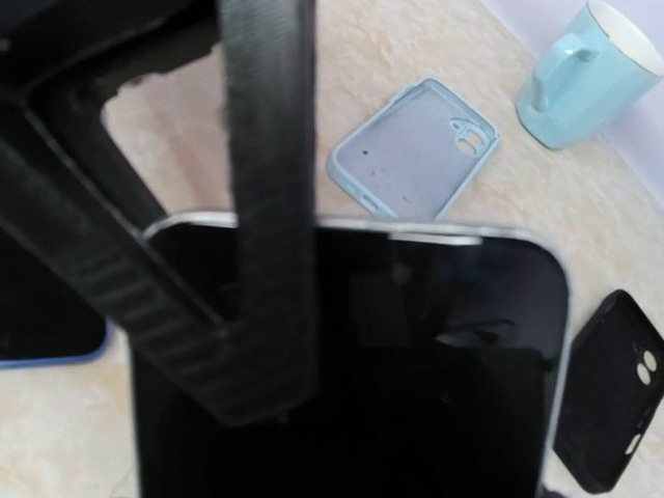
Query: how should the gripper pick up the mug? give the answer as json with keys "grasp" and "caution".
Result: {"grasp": "close the jaws around the handle or over the rim", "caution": "squeeze gently and keep it upright, since it could chip or spill"}
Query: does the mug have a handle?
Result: yes, the mug has a handle on its side.
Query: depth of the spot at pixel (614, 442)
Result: Around 29.3 cm
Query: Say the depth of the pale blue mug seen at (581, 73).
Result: Around 36.1 cm
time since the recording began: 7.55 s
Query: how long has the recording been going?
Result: the recording has been going for 7.55 s.
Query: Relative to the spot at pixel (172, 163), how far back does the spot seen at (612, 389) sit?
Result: Around 4.5 cm
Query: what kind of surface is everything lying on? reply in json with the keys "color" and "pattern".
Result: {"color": "beige", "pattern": "mottled, stone-like"}
